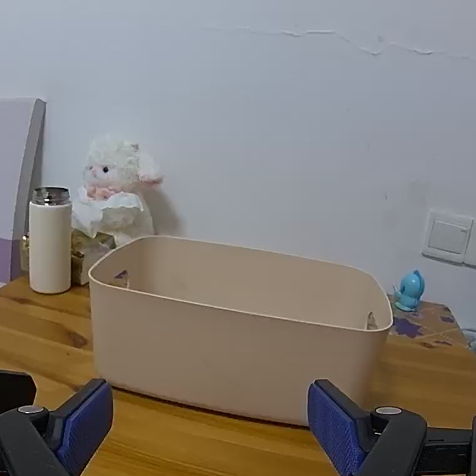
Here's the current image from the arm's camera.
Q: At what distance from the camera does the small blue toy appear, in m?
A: 0.768
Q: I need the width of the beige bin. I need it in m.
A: 0.270
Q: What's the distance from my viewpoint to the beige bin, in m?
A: 0.407
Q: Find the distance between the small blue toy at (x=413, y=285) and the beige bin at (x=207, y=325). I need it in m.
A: 0.501
